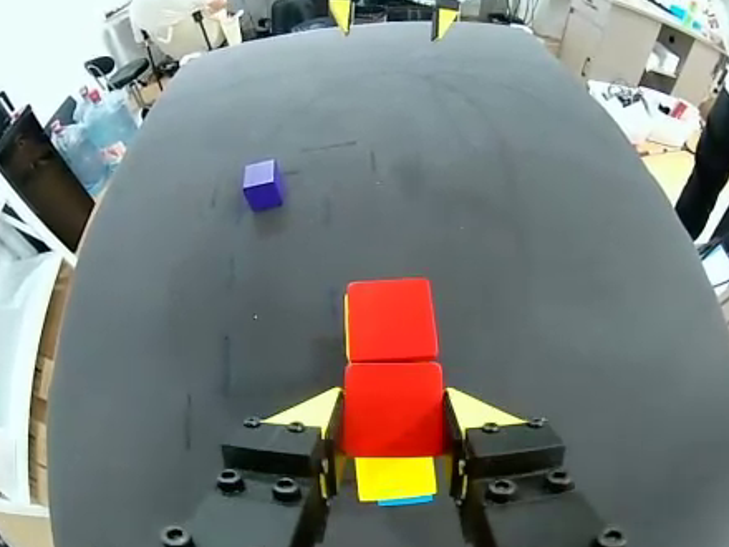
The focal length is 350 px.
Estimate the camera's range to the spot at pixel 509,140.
Roughly 0.340 metres
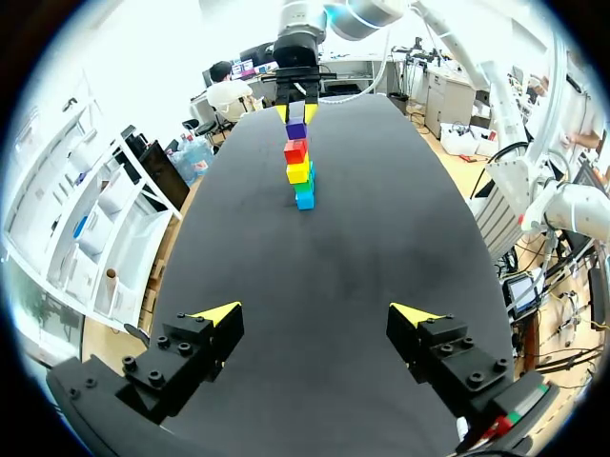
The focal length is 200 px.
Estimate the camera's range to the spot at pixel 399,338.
Roughly 0.088 metres
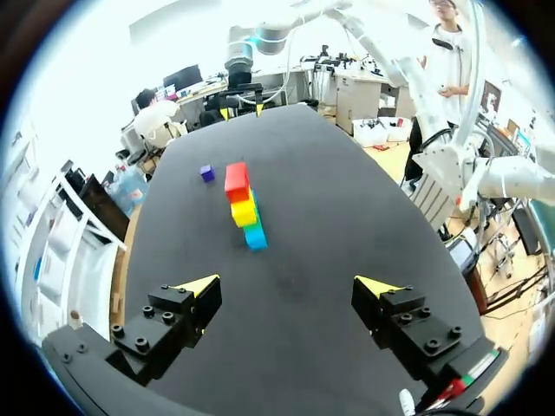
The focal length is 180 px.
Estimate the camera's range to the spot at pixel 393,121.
Roughly 1.831 metres
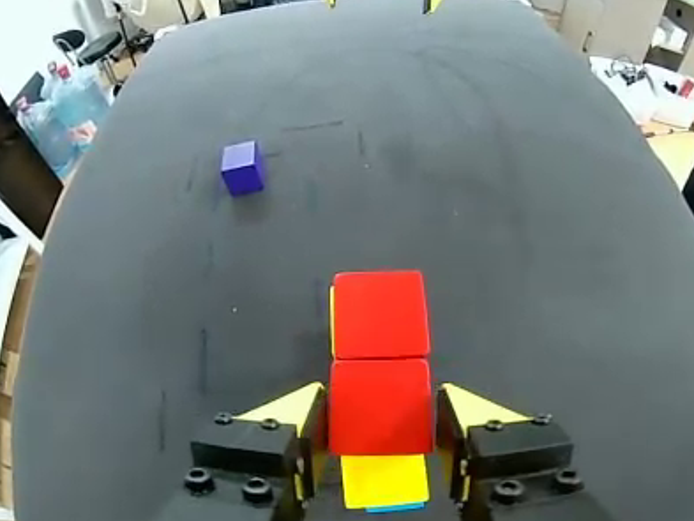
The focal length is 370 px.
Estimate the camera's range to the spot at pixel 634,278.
Roughly 0.239 metres
